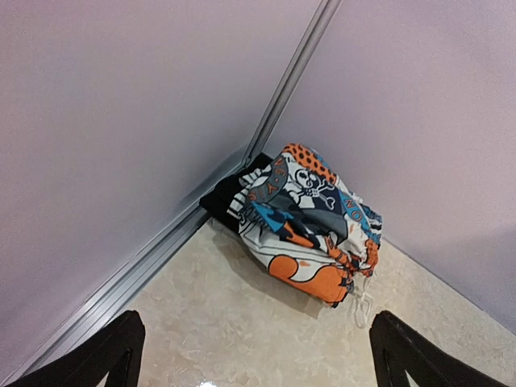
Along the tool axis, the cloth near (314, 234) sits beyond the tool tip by 274mm.
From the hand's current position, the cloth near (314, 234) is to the right.
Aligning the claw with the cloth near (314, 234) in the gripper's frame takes 86mm to the right and 142mm down.
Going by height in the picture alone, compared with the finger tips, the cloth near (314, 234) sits higher.
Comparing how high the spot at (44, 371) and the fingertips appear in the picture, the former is lower.
